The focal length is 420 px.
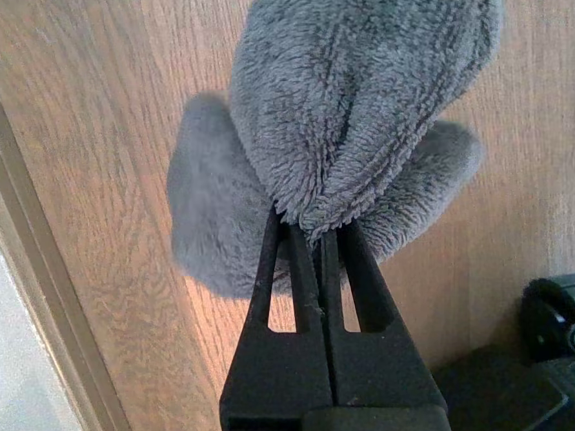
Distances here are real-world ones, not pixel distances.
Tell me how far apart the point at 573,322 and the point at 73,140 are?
0.56 meters

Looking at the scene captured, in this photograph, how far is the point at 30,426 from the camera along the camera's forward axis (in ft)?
1.42

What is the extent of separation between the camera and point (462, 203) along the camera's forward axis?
50.2cm

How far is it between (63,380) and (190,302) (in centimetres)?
16.8

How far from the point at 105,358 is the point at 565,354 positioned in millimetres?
519

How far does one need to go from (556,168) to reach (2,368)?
64.3cm

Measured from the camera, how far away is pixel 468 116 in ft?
1.56

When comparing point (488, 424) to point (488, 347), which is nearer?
point (488, 424)

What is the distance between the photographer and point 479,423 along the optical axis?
1.252 feet

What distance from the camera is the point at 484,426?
373 millimetres

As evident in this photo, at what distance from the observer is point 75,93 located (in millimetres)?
435

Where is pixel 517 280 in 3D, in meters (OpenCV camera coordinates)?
(0.289, 0.083, 0.536)

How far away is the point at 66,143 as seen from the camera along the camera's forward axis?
448mm

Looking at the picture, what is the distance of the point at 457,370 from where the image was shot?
51.1 centimetres

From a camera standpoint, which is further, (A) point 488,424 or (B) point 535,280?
(B) point 535,280

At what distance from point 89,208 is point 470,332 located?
497 millimetres

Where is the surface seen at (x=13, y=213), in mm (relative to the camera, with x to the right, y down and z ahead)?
(-291, -2, 434)

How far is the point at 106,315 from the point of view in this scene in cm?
51.0

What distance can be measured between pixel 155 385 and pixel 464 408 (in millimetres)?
376

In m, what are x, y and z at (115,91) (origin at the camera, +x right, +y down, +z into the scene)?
(-0.181, -0.130, 0.438)
